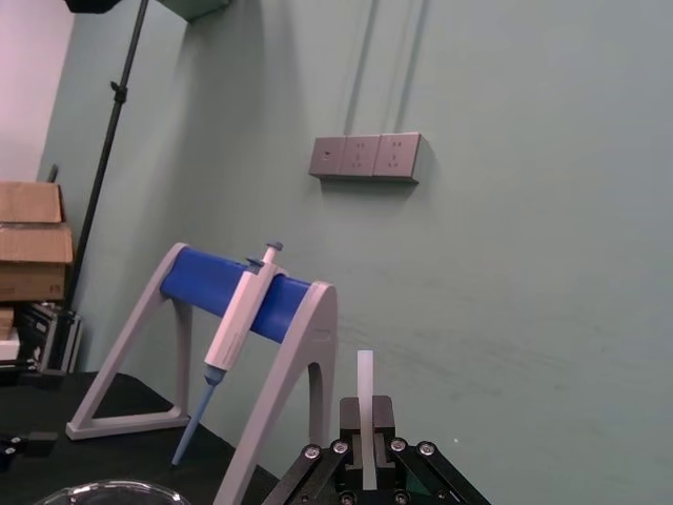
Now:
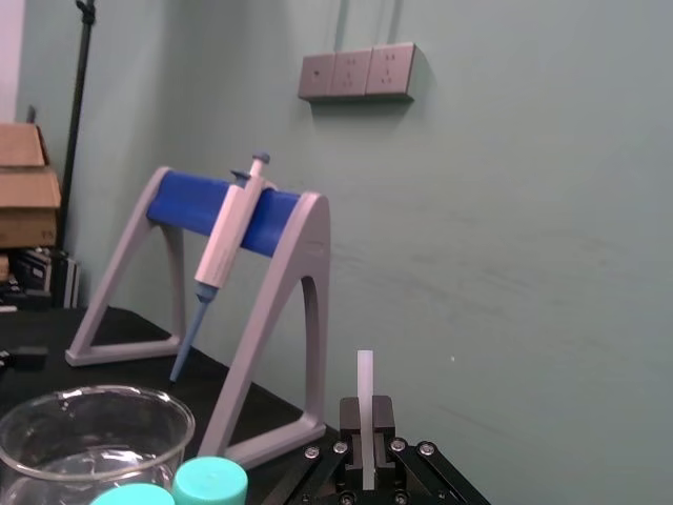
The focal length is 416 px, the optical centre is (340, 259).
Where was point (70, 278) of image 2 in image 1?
[73, 334]
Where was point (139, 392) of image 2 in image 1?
[149, 488]
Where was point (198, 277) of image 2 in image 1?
[207, 359]
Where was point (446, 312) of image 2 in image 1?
[448, 392]
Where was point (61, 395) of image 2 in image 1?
[71, 491]
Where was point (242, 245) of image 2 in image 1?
[252, 329]
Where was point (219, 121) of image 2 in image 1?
[232, 191]
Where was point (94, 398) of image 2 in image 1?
[103, 492]
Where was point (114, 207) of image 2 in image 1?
[123, 266]
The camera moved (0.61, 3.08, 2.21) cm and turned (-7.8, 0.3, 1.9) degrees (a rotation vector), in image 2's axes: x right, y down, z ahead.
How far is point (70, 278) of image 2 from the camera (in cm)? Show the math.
Same point in image 1: (73, 334)
Lens distortion: small
Corrected for the turn = (73, 334) rotated by (7.8, -0.3, -1.9) degrees = (76, 285)
Shift in y = 285 − 278 = 7 px, too small to triangulate
Depth by eye ≈ 152.8 cm
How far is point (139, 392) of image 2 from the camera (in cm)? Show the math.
Same point in image 1: (149, 488)
Lens distortion: small
Corrected for the turn = (149, 488) rotated by (7.8, -0.3, -1.9) degrees = (165, 425)
Shift in y = 425 − 392 = 33 px
Pixels from centre = 425 − 259 = 166 px
Depth = (focal length × move down − pixels from centre × move ahead) ÷ shift = (416 × 3.08 − 166 × 2.21) ÷ 33 = (1281.28 − 366.86) ÷ 33 = 914.42 ÷ 33 = 27.7 cm
